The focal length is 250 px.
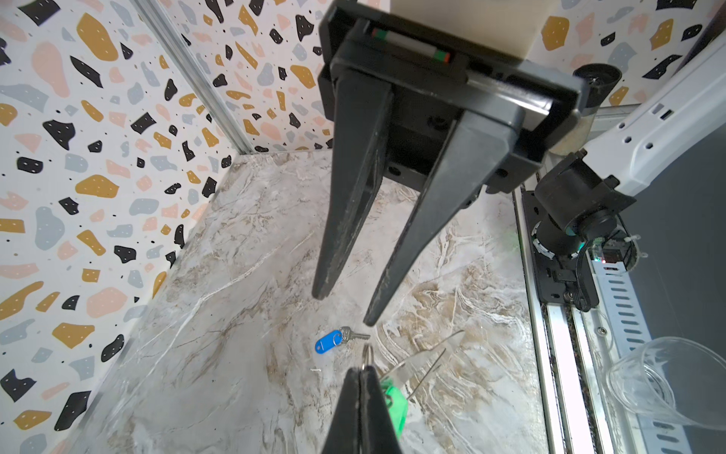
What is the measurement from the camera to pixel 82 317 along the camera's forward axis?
0.47m

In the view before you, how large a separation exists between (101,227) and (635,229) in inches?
36.81

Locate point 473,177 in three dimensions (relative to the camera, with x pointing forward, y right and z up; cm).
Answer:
(8.7, 4.0, 2.0)

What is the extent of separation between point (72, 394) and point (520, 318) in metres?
0.77

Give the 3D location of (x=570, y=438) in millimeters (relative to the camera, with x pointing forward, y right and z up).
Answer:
(296, 250, -218)

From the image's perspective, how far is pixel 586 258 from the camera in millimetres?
385

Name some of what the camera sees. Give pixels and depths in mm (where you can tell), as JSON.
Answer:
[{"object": "pale strap", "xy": [424, 358], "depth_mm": 374}, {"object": "clear plastic cup", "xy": [667, 381]}]

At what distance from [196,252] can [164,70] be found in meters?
0.40

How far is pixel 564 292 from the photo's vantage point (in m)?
0.37

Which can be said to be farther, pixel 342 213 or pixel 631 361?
pixel 631 361

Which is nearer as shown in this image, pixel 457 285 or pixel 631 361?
pixel 631 361

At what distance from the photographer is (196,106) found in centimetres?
65.9

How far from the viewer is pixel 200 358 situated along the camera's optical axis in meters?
0.45

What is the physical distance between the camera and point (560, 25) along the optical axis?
0.45 metres

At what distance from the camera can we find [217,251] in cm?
57.8

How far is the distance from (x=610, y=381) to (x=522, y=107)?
39.0 centimetres

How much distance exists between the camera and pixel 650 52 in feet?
1.50
